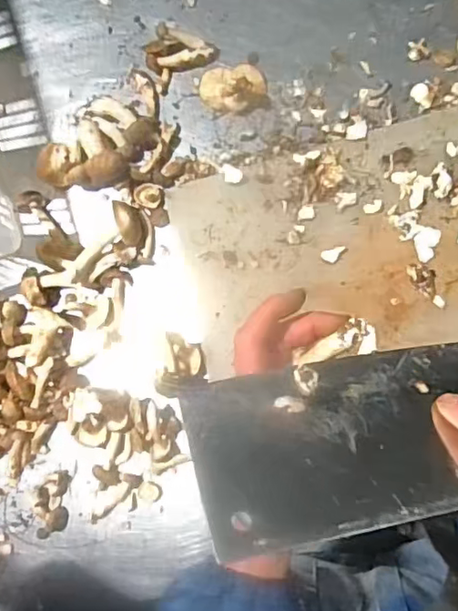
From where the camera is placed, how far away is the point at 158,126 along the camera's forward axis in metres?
0.68

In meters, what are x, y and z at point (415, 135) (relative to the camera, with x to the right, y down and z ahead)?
(0.206, -0.186, 0.638)

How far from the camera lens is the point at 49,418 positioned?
648mm

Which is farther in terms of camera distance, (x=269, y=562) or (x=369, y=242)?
(x=369, y=242)

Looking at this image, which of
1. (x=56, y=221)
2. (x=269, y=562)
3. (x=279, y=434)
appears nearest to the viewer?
(x=279, y=434)

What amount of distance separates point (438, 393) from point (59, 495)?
0.47 meters

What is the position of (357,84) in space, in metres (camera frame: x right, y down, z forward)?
(0.146, -0.248, 0.661)

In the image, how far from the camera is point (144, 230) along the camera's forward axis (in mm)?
667

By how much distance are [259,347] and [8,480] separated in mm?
459

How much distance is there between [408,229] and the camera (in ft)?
2.02

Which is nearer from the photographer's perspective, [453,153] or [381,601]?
[381,601]

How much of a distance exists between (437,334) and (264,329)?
1.119 ft

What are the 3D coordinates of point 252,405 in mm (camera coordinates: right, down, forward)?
(13, 55, 309)

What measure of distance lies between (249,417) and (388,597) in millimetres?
236

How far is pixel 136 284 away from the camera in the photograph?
668mm

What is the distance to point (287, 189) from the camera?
644 mm

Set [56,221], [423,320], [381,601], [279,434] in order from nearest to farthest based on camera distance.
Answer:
1. [279,434]
2. [381,601]
3. [423,320]
4. [56,221]

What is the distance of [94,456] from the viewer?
0.64 metres

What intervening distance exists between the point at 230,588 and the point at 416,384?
0.16 meters

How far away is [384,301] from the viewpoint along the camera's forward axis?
2.036ft

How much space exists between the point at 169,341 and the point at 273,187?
0.680 ft

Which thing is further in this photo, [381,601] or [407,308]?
[407,308]

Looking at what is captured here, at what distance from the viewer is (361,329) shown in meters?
0.34
